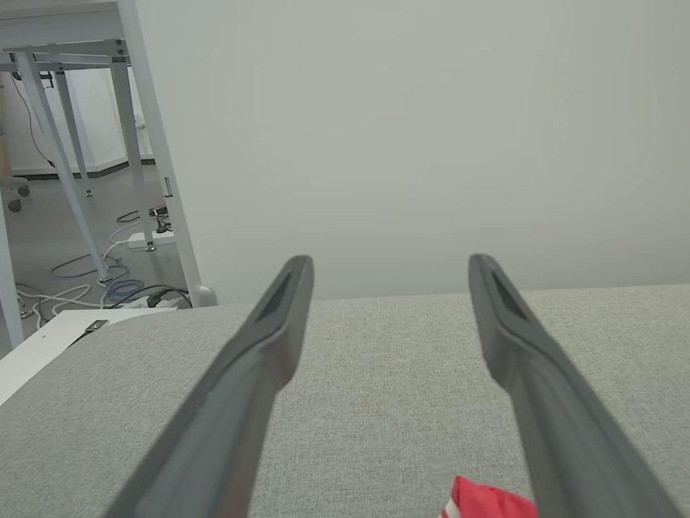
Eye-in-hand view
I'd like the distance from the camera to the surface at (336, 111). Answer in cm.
about 61.0cm

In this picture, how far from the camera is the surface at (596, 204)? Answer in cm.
about 62.0cm

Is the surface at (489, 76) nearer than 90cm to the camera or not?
yes

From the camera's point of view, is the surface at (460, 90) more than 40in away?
no

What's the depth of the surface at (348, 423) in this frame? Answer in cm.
about 30.7cm

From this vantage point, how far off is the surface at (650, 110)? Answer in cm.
about 54.6cm

